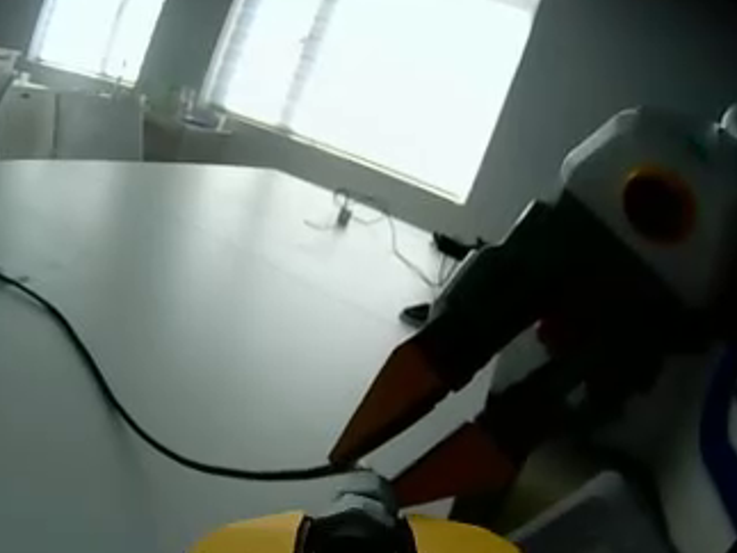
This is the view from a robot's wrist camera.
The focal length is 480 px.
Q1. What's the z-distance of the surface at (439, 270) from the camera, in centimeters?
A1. 144.0 centimeters.

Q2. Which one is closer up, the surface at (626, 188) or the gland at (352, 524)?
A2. The gland at (352, 524).

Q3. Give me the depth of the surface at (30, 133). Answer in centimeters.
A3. 279.5 centimeters.

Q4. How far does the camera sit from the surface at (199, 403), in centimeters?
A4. 45.1 centimeters.

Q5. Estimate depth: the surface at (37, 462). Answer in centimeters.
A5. 28.7 centimeters.

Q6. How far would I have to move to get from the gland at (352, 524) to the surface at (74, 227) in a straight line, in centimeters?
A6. 82.5 centimeters.

